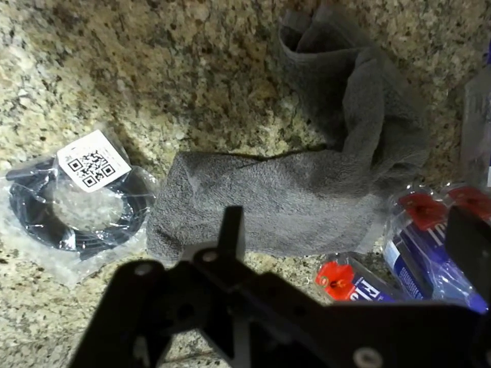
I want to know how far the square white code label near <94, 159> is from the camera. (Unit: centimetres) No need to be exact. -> 37 cm or so.
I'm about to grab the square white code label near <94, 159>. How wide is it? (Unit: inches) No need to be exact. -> Just about 2 in.
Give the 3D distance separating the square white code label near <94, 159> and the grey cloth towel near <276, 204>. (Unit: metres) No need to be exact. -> approx 0.18 m
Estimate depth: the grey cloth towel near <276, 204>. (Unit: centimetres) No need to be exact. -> Estimated at 35 cm.
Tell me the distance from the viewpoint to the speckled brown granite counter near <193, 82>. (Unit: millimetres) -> I'd estimate 375 mm.
